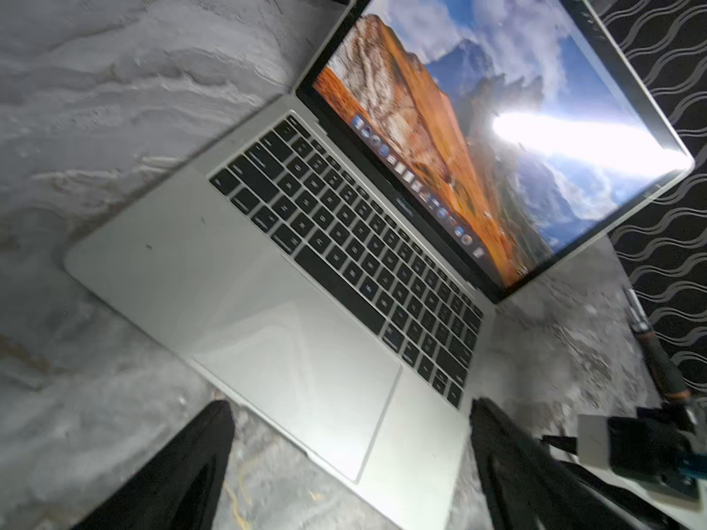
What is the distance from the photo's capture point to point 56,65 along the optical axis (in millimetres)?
189

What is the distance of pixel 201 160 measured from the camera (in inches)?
8.39

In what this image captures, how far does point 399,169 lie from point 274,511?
26.7 cm

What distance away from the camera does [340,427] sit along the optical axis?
8.49 inches

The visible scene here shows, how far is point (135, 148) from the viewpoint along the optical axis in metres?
0.200

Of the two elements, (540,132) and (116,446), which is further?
(540,132)

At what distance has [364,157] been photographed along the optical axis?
28.7cm

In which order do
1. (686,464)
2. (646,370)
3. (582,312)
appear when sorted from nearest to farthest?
(686,464)
(582,312)
(646,370)

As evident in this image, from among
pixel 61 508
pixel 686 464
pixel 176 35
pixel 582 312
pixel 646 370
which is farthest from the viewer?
pixel 646 370

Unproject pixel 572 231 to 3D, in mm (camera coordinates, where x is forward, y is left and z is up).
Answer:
(290, -216, 32)

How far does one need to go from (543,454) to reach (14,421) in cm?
22.0

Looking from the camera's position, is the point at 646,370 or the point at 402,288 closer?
the point at 402,288

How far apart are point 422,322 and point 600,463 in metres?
0.142

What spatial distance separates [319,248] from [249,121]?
11.4cm

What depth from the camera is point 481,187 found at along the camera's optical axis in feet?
0.934

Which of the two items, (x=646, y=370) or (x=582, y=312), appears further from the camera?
(x=646, y=370)

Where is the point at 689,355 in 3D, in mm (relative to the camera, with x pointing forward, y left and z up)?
(571, -642, -162)

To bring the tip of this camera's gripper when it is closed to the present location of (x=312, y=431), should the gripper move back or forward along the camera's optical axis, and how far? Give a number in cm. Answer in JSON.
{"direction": "forward", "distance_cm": 10.9}

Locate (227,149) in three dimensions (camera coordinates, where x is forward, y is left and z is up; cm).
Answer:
(22.6, 9.7, 8.4)

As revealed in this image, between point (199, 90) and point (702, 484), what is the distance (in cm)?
41.7

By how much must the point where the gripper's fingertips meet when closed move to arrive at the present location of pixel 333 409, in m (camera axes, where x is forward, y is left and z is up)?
(0.119, 0.015, -0.050)

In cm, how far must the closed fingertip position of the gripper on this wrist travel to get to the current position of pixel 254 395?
12.1

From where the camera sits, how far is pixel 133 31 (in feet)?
0.720

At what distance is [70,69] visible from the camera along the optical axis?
0.630ft

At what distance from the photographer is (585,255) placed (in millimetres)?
515

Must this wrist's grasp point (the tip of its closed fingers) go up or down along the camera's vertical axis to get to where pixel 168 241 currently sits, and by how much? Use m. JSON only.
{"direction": "up", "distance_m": 0.060}

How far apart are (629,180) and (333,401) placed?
0.314m
